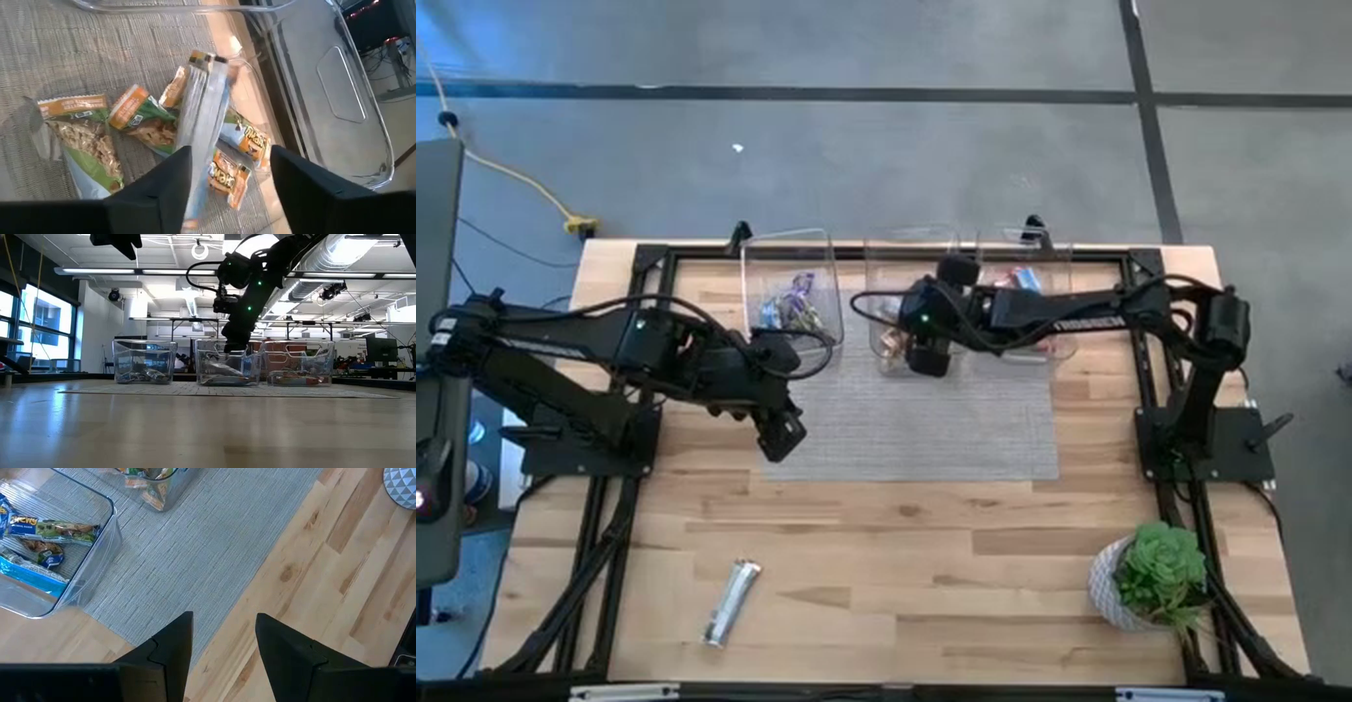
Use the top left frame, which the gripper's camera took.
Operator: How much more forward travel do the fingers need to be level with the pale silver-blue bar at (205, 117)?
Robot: 5.6 cm.
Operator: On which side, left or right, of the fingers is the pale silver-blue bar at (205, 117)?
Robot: Left.
